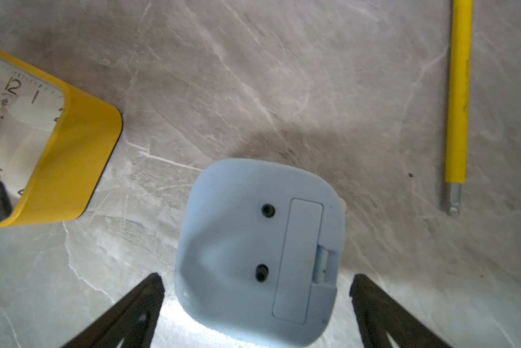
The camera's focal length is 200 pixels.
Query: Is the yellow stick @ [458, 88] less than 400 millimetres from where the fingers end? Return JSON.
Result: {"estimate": true}
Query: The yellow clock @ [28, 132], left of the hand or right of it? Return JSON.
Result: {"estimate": "left"}
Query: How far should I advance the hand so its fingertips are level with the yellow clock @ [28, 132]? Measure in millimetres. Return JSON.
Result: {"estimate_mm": 76}
